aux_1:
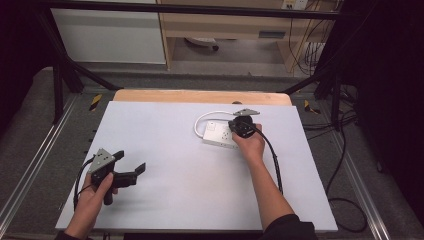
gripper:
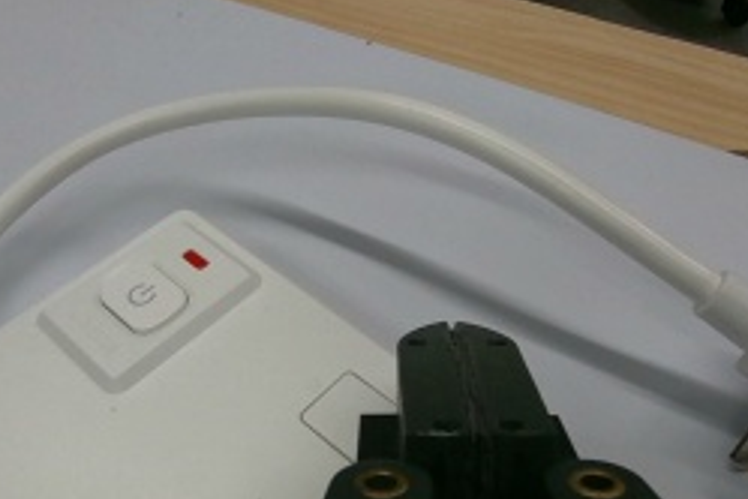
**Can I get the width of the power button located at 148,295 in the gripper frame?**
0.5in

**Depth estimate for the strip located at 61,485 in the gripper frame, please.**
4.4in

